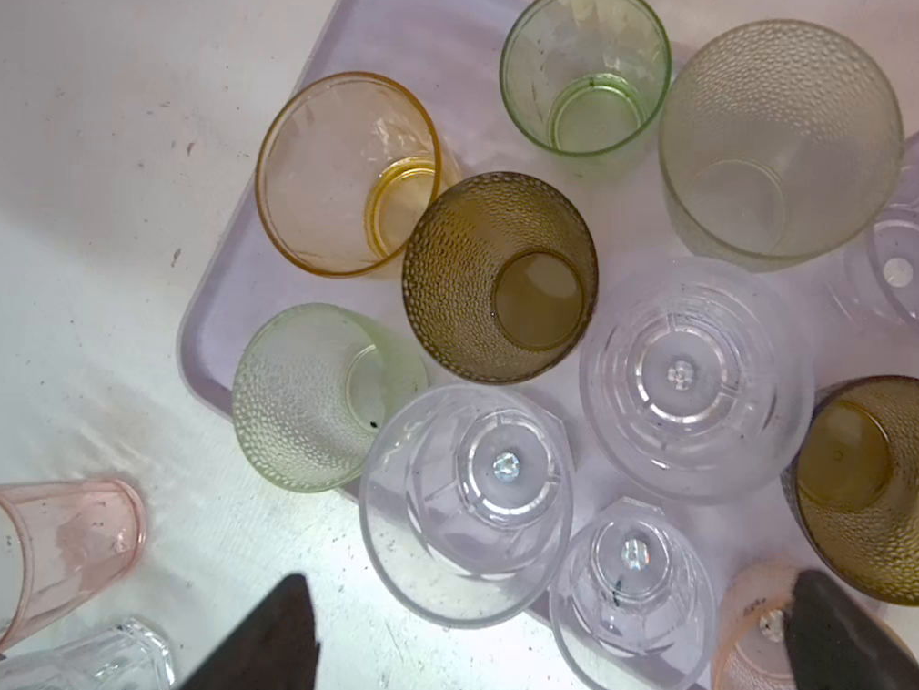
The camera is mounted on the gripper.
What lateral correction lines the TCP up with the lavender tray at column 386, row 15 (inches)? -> Something like 4.0 in left.
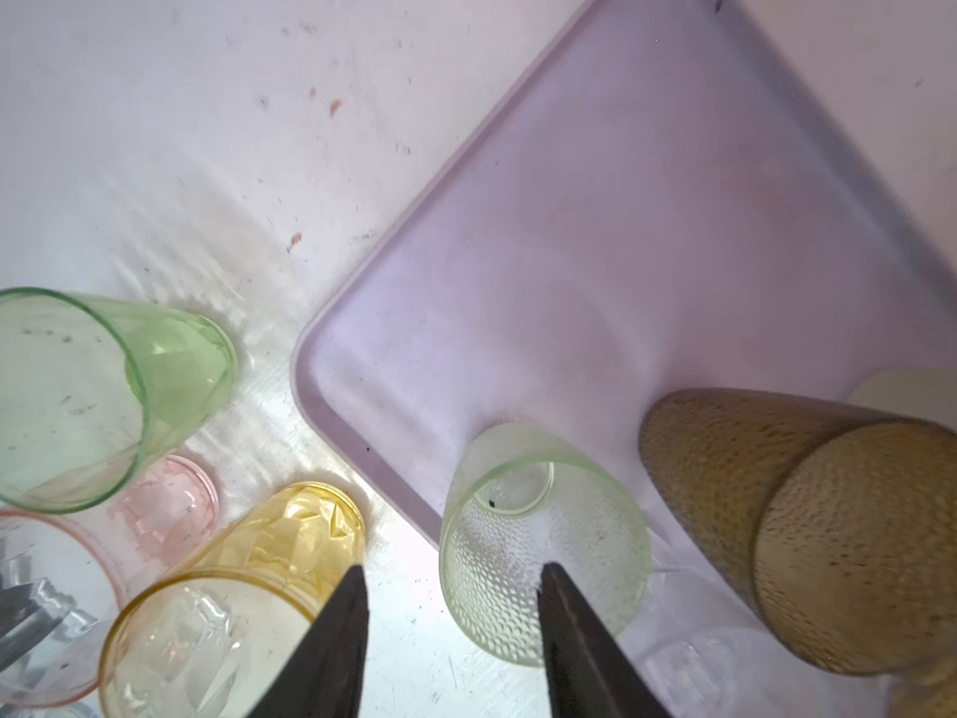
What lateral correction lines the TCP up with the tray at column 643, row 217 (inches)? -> Something like 3.7 in right.
